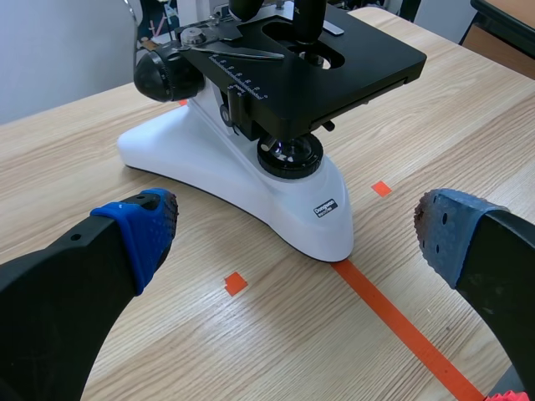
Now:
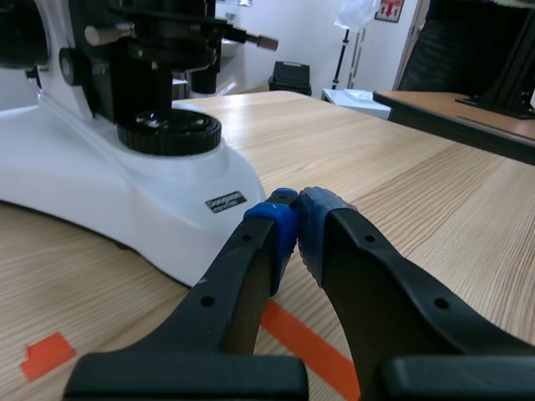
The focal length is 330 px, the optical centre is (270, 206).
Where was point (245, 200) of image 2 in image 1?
[336, 205]
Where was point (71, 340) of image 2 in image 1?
[243, 276]
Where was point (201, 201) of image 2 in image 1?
[311, 209]
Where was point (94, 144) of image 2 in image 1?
[241, 160]
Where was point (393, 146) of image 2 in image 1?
[468, 97]
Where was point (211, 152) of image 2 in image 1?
[316, 172]
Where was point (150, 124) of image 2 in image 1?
[279, 157]
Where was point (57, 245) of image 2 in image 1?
[218, 213]
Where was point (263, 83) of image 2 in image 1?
out of view
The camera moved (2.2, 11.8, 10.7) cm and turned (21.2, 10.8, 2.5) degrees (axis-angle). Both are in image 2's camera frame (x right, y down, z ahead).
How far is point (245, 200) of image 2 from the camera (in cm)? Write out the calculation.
In image 1: (336, 205)
Lens distortion: small
Without the rotation = (336, 205) rotated by (-21.2, -10.8, -2.5) degrees = (277, 330)
Disparity in y = 330 − 200 = 130 px
Pixels from centre = 330 − 206 = 124 px
Depth = (focal length × move down − pixels from centre × move ahead) / disparity = (330 × 11.8 − 124 × 10.7) / 130 = (3894 − 1326.8) / 130 = 2567.2 / 130 = 19.7 cm
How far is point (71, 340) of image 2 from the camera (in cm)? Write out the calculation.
In image 1: (243, 276)
Lens distortion: small
Without the rotation = (243, 276) rotated by (-21.2, -10.8, -2.5) degrees = (174, 431)
Disparity in x = 174 − 71 = 103 px
Pixels from centre = 174 − 270 = -96 px
Depth = (focal length × move right − pixels from centre × move ahead) / disparity = (330 × 2.2 − (-96) × 10.7) / 103 = (726 − (-1027.2)) / 103 = 1753.2 / 103 = 17.0 cm
